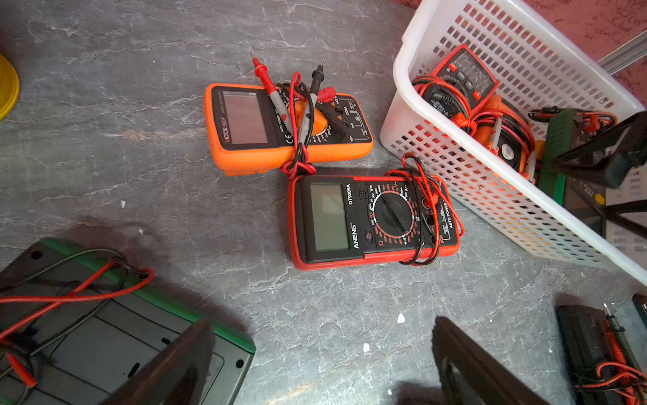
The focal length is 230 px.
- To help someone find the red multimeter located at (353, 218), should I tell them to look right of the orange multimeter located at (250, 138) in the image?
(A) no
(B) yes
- (B) yes
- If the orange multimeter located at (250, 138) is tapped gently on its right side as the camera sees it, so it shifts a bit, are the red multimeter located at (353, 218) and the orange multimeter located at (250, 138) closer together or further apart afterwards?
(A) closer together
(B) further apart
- (B) further apart
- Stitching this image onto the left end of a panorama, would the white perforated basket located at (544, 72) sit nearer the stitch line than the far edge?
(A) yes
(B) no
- (A) yes
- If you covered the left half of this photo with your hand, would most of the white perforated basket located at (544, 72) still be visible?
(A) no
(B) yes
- (B) yes
